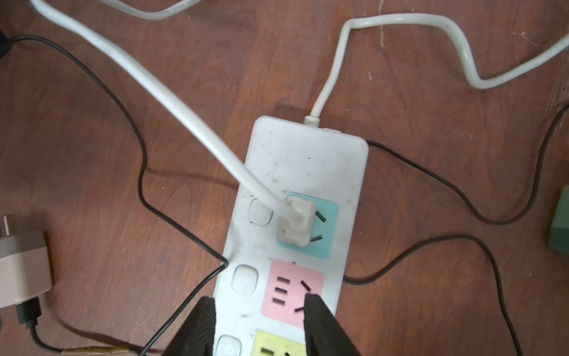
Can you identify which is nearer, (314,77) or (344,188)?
(344,188)

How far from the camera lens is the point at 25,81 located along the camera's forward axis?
0.18m

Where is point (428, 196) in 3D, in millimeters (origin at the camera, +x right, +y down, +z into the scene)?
(108, 13, 184)

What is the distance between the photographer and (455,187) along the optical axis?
179 mm

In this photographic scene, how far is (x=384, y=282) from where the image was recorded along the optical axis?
177 millimetres

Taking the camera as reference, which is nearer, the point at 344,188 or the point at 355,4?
the point at 344,188

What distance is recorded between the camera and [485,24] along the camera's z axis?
20.0 centimetres

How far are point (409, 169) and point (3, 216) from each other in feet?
1.09

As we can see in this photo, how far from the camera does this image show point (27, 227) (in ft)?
0.56

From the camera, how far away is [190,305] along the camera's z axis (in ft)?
0.55

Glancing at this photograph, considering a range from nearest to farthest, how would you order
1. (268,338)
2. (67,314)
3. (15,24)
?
(268,338), (67,314), (15,24)

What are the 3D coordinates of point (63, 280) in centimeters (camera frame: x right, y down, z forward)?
(-17.8, 7.7, 16.6)

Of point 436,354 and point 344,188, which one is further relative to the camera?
point 436,354

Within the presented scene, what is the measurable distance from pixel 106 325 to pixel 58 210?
96 mm

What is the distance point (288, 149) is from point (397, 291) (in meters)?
0.13

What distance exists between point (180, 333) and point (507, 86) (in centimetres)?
26.7

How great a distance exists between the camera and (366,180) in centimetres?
18.4

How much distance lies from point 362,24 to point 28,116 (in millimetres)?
290

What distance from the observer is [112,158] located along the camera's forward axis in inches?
6.98

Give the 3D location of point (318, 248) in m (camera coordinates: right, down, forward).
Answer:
(0.020, 0.041, 0.144)

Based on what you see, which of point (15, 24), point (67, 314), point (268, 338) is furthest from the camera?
point (15, 24)

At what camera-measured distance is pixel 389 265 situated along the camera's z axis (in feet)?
0.58

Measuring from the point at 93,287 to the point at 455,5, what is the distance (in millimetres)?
361
